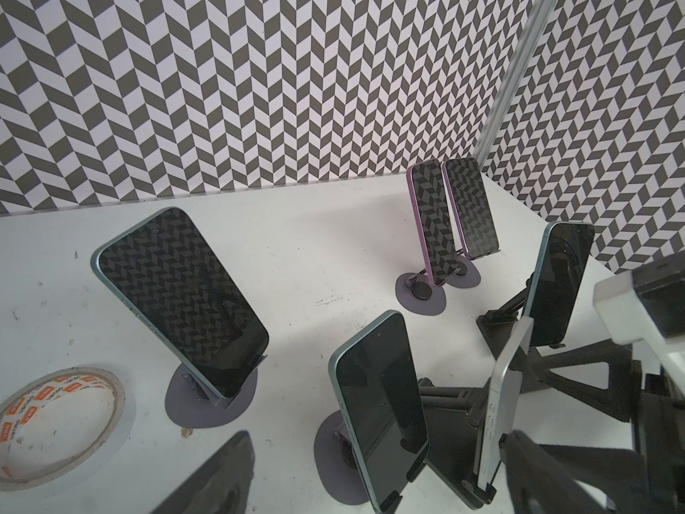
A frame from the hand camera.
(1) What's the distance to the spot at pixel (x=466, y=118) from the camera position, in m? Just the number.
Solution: 0.750
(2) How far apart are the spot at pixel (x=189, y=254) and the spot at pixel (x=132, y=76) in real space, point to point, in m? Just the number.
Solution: 0.347
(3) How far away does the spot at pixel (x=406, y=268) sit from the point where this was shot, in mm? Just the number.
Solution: 479
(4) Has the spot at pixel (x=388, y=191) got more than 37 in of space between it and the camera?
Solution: No.
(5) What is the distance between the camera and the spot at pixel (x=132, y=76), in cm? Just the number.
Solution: 44.5
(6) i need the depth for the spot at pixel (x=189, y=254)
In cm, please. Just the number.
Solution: 24.0
